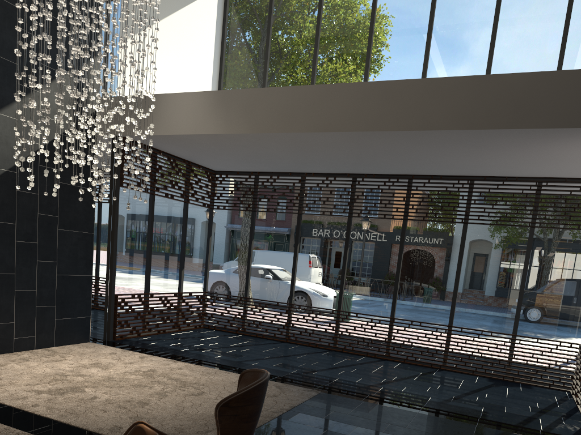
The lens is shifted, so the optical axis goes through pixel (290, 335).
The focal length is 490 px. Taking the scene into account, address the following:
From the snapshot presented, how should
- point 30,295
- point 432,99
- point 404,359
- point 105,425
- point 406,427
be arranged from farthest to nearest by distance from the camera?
point 404,359
point 30,295
point 432,99
point 406,427
point 105,425

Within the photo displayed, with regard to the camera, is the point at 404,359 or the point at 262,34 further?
the point at 262,34

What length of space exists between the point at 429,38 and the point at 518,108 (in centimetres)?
319

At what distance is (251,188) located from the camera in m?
8.28

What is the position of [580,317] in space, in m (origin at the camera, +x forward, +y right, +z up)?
(6.52, 3.86, 0.23)

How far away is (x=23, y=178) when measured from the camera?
5.47 metres

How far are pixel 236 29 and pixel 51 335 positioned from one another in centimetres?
591

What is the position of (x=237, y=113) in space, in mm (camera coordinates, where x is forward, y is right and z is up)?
(5768, -625, 2613)

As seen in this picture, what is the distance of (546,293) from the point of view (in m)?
6.66

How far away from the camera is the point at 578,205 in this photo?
6.34 m

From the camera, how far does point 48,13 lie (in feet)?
14.4

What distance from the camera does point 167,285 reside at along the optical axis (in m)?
7.99

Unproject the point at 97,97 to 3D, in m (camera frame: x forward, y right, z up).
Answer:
(4.39, -1.73, 2.14)

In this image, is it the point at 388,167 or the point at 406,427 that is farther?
the point at 388,167

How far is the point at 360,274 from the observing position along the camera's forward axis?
7.72 metres

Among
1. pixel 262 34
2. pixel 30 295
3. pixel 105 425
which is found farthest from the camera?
pixel 262 34

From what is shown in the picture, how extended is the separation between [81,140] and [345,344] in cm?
487

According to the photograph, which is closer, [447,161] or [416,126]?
[416,126]

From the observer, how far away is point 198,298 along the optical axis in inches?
341

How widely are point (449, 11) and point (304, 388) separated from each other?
5695mm

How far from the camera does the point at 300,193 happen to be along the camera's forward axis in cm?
796

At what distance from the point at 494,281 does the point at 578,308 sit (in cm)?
111

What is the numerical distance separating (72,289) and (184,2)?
4.71 m
